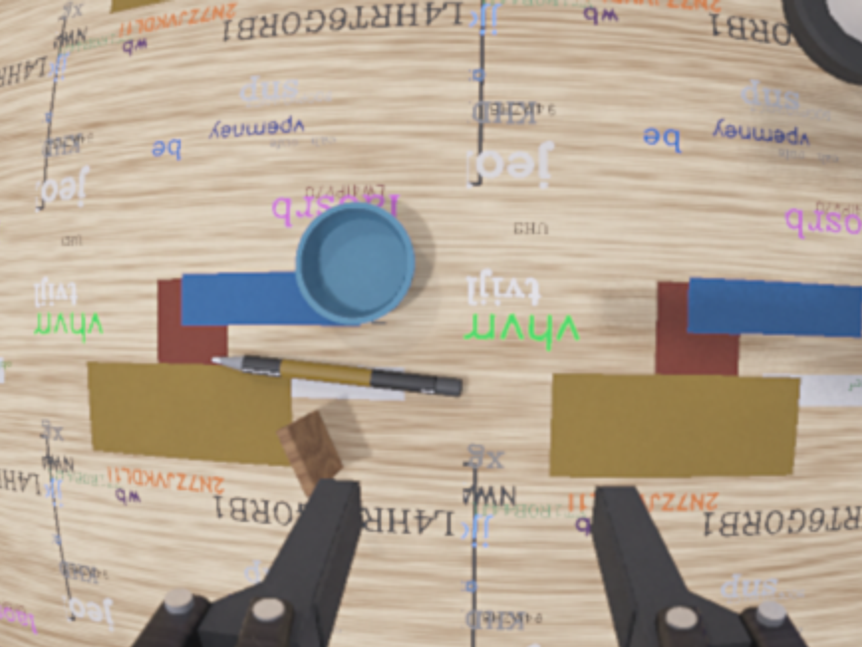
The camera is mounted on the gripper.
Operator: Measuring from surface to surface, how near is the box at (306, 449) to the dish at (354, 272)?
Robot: 4.9 cm
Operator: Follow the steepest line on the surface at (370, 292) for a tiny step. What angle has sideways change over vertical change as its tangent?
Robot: 90°
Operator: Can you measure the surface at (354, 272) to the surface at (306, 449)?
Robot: 9.2 cm
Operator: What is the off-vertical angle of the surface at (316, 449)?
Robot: 0°
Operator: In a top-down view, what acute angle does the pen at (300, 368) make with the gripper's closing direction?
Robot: 4°
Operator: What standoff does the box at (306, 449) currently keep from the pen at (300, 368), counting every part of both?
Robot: 1.5 cm
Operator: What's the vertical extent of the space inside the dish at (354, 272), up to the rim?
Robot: 1.6 cm
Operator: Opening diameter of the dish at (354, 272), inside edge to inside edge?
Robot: 5.3 cm
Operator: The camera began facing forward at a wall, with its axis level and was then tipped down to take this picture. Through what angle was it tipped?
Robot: 82°
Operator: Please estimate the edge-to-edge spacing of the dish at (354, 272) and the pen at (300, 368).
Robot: 2.4 cm
